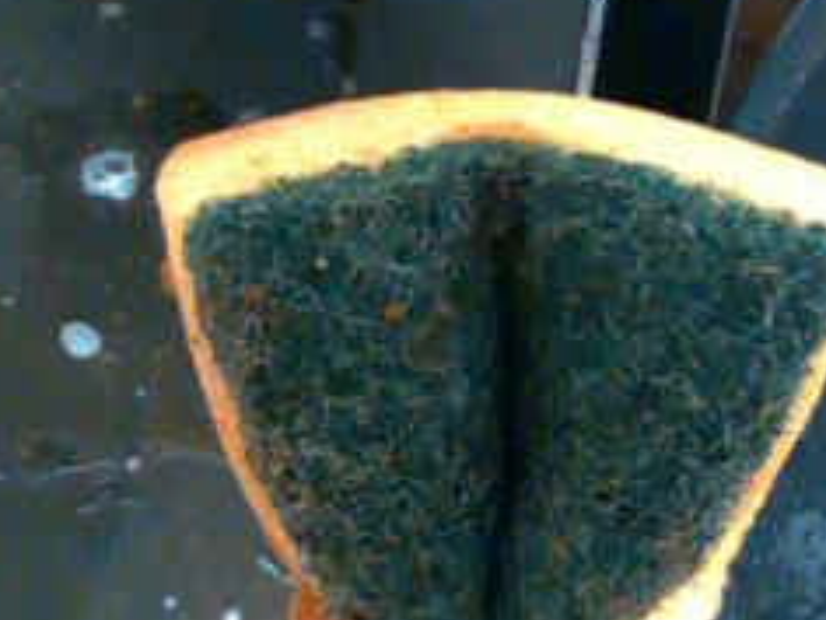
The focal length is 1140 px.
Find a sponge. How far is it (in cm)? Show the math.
Position in the image: (519, 285)
Endpoints: (181, 296), (746, 523)
Apparent span = √((746 - 181)² + (523 - 296)²) = 609 px
Real span ≈ 4.4 cm
Depth = focal length · real span / apparent span = 1140 · 4.4 / 609 = 8.2 cm
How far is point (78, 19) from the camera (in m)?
0.19
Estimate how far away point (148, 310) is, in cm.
19.8
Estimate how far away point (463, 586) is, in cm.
8.1
